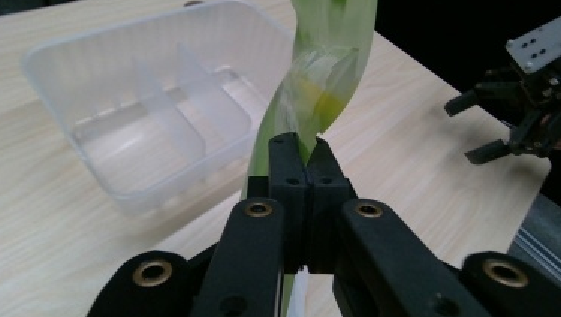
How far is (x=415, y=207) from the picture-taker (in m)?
0.371

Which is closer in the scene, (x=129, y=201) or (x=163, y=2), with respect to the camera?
(x=129, y=201)

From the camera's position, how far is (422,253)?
62 millimetres

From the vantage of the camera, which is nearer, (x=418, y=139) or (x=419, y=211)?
(x=419, y=211)

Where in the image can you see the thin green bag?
[322,77]

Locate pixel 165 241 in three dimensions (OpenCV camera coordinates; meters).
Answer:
(-0.102, 0.074, 0.285)

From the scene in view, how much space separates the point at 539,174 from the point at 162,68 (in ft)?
1.701

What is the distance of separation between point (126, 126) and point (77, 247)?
5.28 inches

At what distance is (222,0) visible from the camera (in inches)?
14.03

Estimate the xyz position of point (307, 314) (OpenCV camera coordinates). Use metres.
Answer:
(0.023, 0.133, 0.276)

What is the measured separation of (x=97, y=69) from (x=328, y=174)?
299mm

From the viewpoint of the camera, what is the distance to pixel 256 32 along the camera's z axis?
372 millimetres

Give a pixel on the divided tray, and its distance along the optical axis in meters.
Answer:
(141, 108), 0.361 meters

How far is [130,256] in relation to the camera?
271 millimetres

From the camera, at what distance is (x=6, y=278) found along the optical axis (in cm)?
24.0

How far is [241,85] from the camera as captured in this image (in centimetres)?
41.8

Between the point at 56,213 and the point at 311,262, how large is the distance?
27.9 centimetres

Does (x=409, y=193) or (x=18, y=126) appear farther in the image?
(x=409, y=193)

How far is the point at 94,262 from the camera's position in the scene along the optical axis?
262mm
